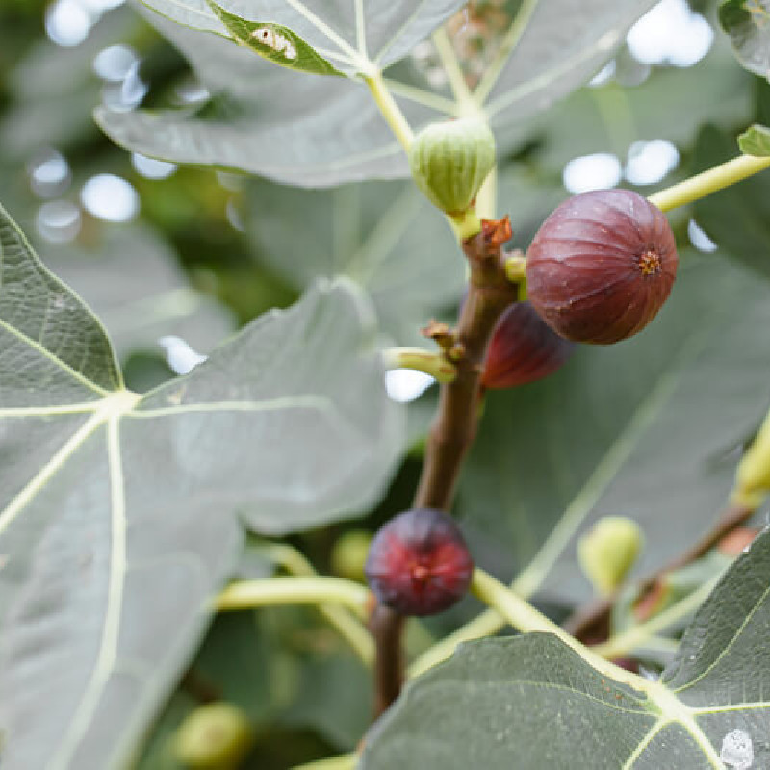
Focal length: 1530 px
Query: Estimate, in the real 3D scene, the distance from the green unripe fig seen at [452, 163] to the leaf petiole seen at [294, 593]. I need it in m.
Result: 0.198
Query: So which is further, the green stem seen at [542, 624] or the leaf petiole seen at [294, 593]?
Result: leaf petiole
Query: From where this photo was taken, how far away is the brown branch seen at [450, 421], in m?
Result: 0.484
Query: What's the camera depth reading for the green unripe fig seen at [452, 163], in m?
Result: 0.437
